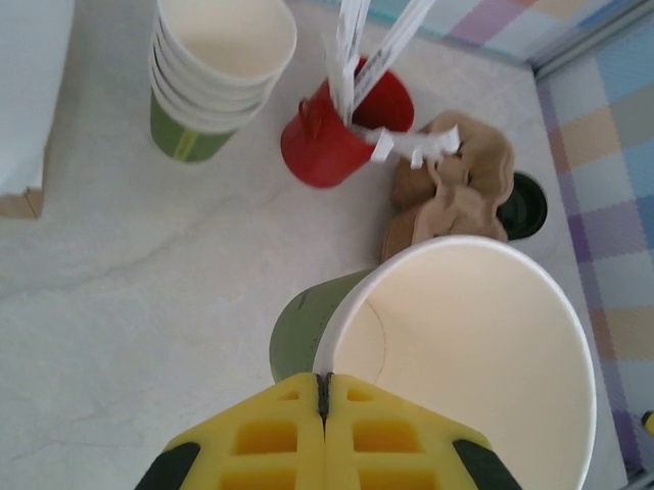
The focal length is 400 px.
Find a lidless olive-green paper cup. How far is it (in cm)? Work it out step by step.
Location: (187, 145)
Edge pixels: (150, 119), (217, 150)
Size in the image = √((217 − 150)² + (150 − 119)²) = 74 px
True size ≈ 6.1 cm
Depth = focal length × true size / size in the image = 400 × 6.1 / 74 = 33.0 cm
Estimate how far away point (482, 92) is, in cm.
65.2
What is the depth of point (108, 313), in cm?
33.5
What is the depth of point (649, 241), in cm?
64.8
